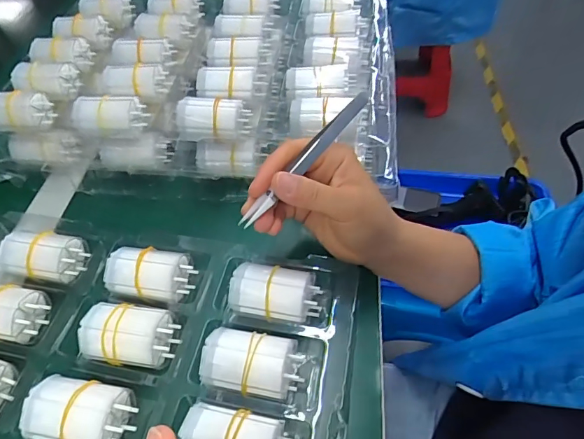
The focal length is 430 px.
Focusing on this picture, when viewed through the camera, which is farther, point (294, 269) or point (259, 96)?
point (259, 96)

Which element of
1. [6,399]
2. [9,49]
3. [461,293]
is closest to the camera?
[6,399]

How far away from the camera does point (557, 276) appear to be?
30.3cm

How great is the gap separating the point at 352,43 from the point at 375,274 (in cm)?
23.5

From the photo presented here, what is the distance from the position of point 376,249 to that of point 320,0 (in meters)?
0.319

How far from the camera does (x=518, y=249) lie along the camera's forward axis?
34.9 centimetres

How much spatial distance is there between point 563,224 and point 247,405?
260 millimetres

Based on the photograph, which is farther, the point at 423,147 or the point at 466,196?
the point at 423,147

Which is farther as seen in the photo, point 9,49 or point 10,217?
point 9,49

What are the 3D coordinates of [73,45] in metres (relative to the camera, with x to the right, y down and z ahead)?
(-0.234, -0.186, 0.450)

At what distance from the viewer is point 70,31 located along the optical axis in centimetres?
48.1

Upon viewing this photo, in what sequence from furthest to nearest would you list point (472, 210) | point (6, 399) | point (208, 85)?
point (472, 210) → point (208, 85) → point (6, 399)

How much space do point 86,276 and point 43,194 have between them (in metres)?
0.128

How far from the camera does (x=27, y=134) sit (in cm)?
41.0

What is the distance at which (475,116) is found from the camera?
1.685m

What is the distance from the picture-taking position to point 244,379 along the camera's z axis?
0.273 metres

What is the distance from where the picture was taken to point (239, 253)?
1.099ft

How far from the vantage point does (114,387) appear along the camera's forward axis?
0.898 feet

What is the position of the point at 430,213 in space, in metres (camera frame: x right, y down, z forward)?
(0.214, -0.009, 0.679)

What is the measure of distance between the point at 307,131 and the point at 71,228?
0.215m

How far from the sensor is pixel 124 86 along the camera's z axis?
0.413 metres

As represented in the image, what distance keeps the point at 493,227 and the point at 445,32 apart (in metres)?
1.316

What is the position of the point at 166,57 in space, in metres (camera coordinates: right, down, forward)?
(-0.135, -0.175, 0.457)
